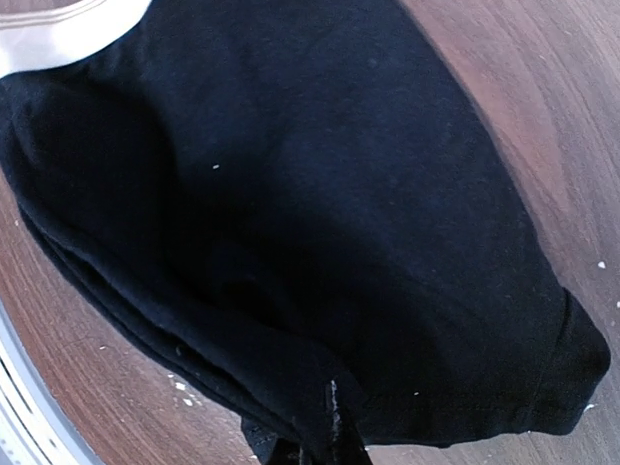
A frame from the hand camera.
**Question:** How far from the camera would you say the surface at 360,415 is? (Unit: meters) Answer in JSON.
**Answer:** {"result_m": 0.106}

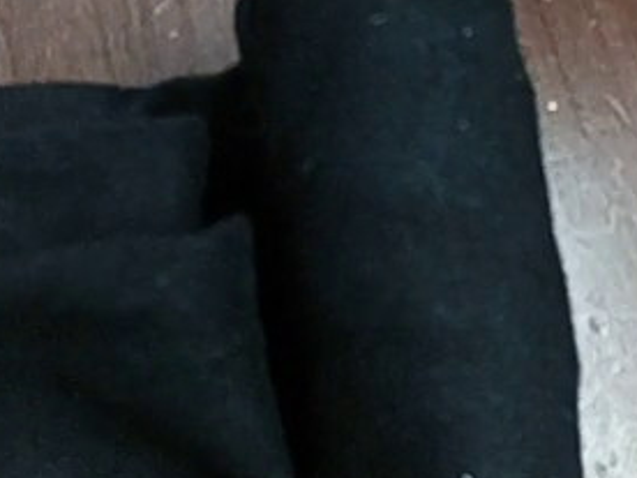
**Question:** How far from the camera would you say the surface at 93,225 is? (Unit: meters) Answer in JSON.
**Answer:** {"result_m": 0.085}

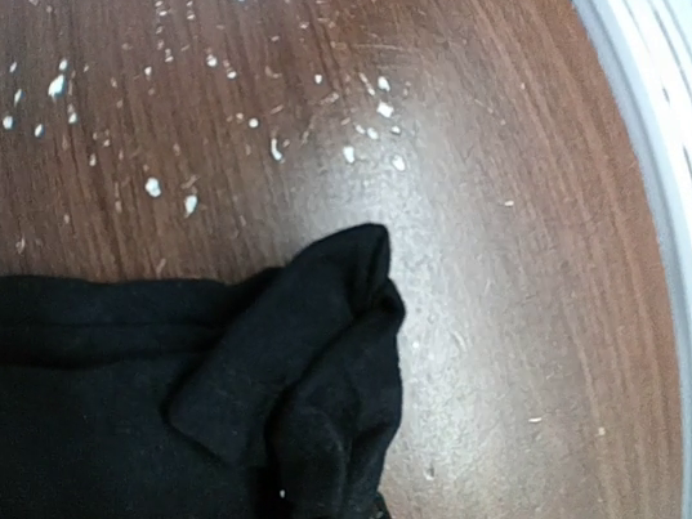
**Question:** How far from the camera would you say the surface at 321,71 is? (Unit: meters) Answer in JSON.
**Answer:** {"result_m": 0.107}

